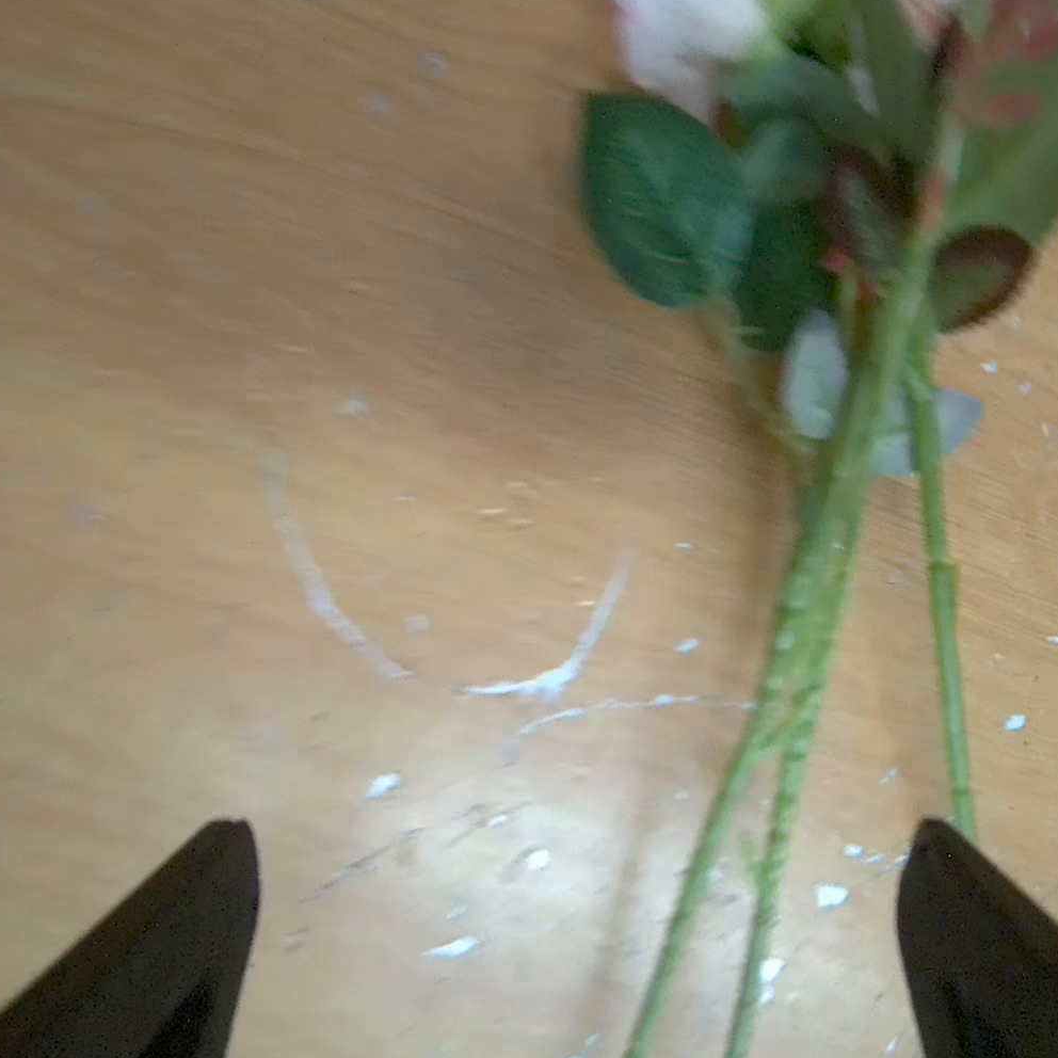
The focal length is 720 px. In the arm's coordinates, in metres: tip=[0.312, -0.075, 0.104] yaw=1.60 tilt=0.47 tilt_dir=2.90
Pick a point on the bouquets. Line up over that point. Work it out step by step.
Bouquets: pixel (842, 137)
Where the gripper would land: (510, 644)
Offset right in the picture ~ 0.073 m
Offset up in the picture ~ 0.116 m
Picture right, in the arm's axes = (cos(yaw), sin(yaw)) = (cos(1.60), sin(1.60)) = (-0.029, 1.000)
Picture up, in the arm's axes = (-sin(yaw), cos(yaw)) = (-1.000, -0.029)
Move = offset right * picture right + offset up * picture up = 0.073 * (-0.029, 1.000) + 0.116 * (-1.000, -0.029) = (-0.118, 0.070) m
Goal = tip + move = (0.312, -0.075) + (-0.118, 0.070) = (0.194, -0.005) m
Length of the move = sqrt((-0.118)**2 + 0.070**2) = 0.137 m
Lined up before moving (within 0.02 m)? 0.137 >= 0.02, so no
